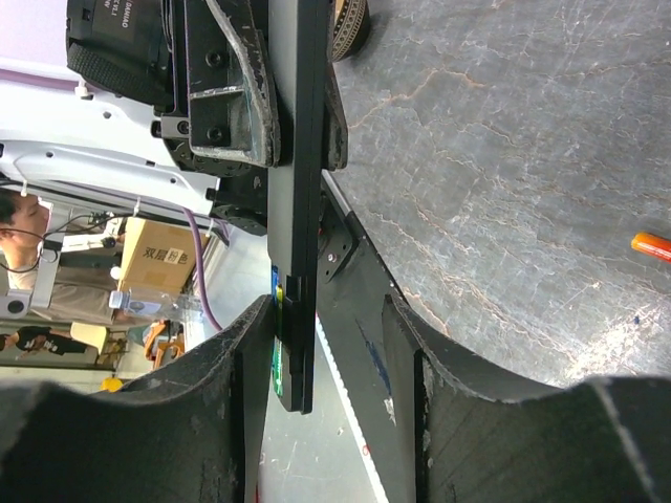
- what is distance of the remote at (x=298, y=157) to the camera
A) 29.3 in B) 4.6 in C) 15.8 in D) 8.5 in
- B)
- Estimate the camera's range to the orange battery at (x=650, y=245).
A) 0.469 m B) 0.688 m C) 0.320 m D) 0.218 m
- D)
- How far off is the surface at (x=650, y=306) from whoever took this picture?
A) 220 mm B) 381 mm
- A)
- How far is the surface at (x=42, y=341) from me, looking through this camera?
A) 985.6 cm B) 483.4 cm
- B)
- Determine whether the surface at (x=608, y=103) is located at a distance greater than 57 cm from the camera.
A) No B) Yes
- A)
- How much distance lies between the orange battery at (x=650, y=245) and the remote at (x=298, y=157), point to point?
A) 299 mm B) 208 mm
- B)
